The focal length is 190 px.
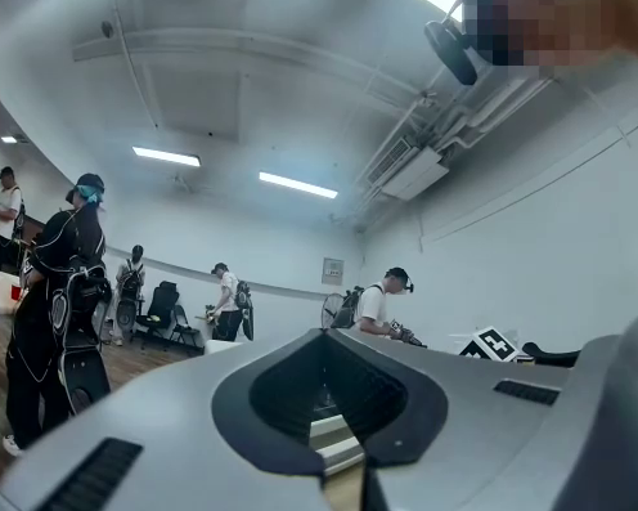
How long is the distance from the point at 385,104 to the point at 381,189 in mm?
1252

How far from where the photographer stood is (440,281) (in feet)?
7.526

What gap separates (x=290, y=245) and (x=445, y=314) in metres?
3.172

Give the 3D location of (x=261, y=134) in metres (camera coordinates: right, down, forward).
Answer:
(-0.908, -1.848, 2.583)

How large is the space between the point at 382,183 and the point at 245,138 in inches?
90.63

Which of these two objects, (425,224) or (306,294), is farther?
(306,294)

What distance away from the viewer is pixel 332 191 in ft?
9.350

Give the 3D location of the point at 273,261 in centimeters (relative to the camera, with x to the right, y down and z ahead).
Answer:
(-95.8, 14.2, 402.6)

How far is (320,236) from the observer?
4.418 meters

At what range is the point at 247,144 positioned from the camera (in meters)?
2.790

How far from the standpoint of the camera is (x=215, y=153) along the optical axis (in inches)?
117.42

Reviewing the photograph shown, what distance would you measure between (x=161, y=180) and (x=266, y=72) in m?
3.528

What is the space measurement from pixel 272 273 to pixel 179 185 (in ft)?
9.430

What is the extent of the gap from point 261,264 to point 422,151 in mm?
3468

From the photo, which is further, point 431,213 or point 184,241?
point 184,241

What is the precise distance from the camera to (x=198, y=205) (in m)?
3.729

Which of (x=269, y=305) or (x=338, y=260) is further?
(x=338, y=260)

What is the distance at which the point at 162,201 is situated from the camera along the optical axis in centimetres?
348.3

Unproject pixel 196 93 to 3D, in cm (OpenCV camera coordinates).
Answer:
(-174.8, -217.9, 187.3)

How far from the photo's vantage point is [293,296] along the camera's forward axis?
4.067m

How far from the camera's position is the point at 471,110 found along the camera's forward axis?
4.281ft

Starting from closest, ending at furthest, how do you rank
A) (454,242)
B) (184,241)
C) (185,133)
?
(454,242), (185,133), (184,241)

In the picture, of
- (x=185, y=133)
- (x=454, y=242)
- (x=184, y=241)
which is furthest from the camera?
(x=184, y=241)
